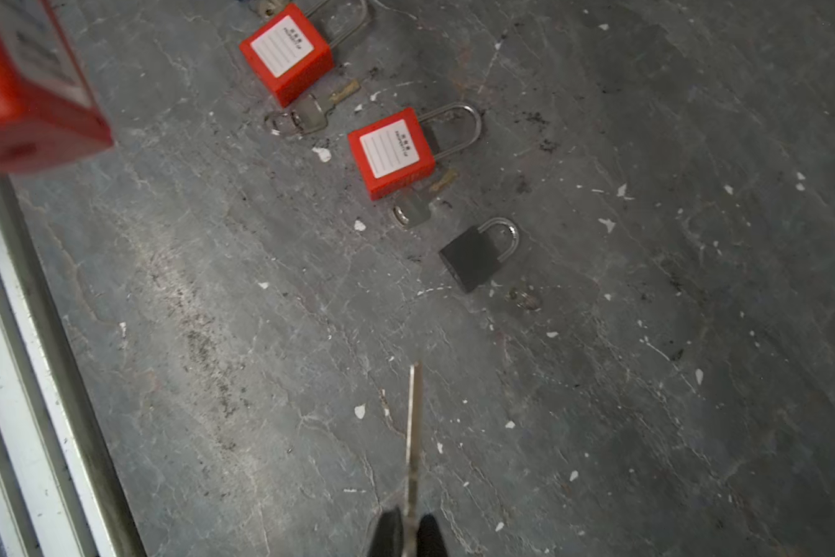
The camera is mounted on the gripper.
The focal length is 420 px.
> Would you mind estimating how wide the black padlock at 472,259 is? Reply in plain English.
Maybe 0.032 metres.
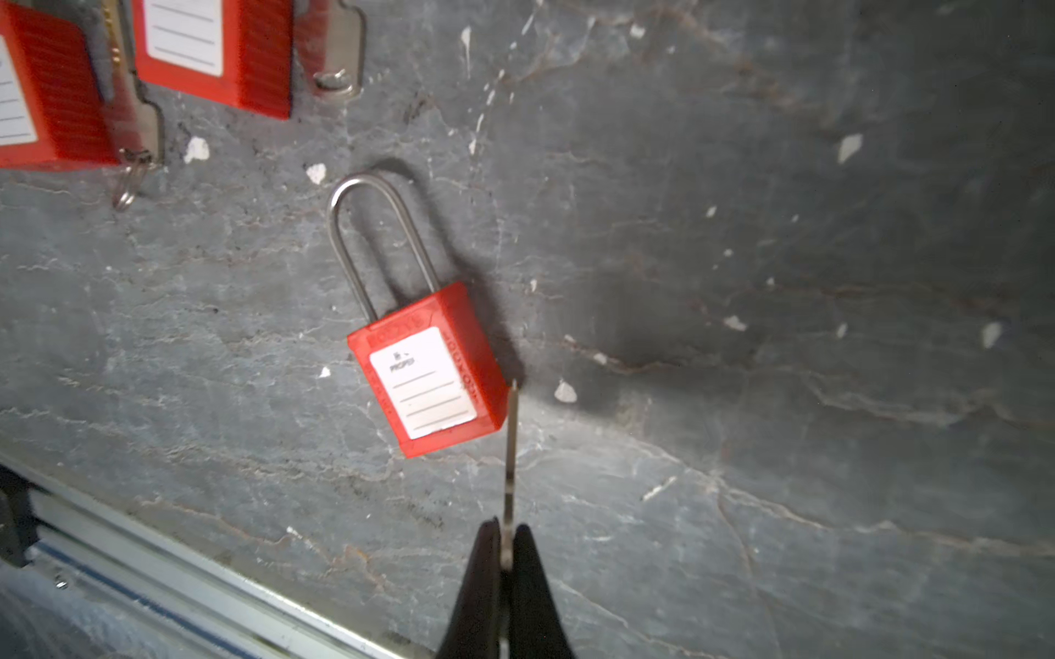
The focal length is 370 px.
> Would you mind estimating how wide the padlock at 423,351 is? Reply in plain English.
Maybe 0.040 metres.
